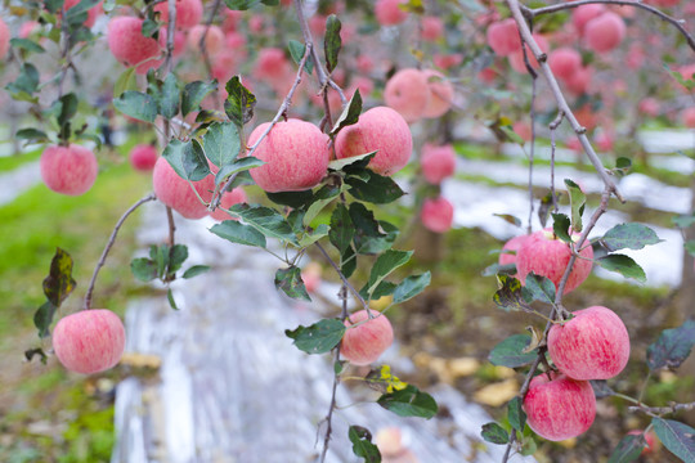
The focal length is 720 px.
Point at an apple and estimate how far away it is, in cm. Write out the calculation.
Pixel: (590, 345)
Edge pixels: (548, 350), (628, 340)
Size in the image = √((628 − 548)² + (350 − 340)²) = 81 px
Actual size ≈ 8.1 cm
Distance from the camera = focal length × actual size / size in the image = 720 × 8.1 / 81 = 72.0 cm
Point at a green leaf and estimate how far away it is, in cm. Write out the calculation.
Pixel: (267, 221)
Edge pixels: (234, 205), (297, 241)
Size in the image = √((297 − 234)² + (241 − 205)²) = 73 px
Actual size ≈ 6.8 cm
Distance from the camera = focal length × actual size / size in the image = 720 × 6.8 / 73 = 67.1 cm
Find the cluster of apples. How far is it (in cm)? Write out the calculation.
Pixel: (569, 342)
Edge pixels: (548, 229), (579, 432)
Size in the image = √((579 − 548)² + (432 − 229)²) = 205 px
Actual size ≈ 21.4 cm
Distance from the camera = focal length × actual size / size in the image = 720 × 21.4 / 205 = 75.2 cm
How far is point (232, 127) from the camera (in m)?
0.68
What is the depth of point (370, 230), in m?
0.80
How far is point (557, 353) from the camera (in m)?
0.73
